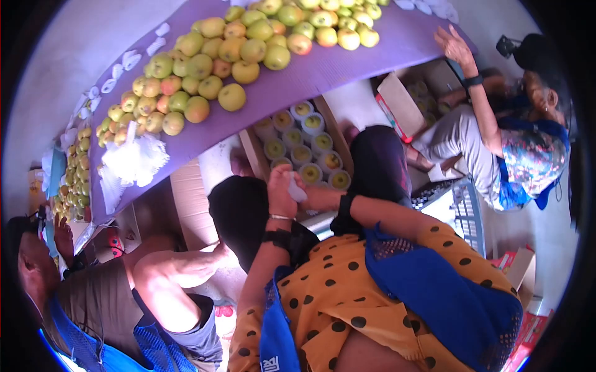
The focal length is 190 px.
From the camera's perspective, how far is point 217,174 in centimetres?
87.9

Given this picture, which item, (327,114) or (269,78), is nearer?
(269,78)

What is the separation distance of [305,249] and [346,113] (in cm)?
69.8

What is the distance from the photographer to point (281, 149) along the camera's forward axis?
29.46 inches

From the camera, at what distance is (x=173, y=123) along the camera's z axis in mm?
389

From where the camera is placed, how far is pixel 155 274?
1.010 ft

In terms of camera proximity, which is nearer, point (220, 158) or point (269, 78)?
point (269, 78)

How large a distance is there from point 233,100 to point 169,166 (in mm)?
250

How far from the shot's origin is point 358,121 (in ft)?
2.716

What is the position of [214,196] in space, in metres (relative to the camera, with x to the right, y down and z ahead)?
(-0.182, 0.028, 0.424)

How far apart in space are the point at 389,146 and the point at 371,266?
273 mm

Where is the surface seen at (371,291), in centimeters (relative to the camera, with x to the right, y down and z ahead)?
(9.1, 12.3, 18.1)

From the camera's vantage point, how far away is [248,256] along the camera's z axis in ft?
1.411

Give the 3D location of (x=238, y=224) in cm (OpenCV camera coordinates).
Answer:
(-12.8, 9.6, 43.4)

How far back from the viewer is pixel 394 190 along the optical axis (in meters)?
0.361

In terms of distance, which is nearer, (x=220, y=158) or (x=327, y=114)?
(x=327, y=114)

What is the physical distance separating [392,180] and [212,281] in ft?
3.040

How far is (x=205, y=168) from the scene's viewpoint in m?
0.868

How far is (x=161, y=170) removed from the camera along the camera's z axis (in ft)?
1.405

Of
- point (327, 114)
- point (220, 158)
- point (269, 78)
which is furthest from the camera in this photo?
point (220, 158)

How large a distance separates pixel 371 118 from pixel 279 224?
2.370ft

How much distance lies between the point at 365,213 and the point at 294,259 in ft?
0.582

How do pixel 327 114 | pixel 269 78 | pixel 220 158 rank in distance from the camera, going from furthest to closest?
pixel 220 158 → pixel 327 114 → pixel 269 78
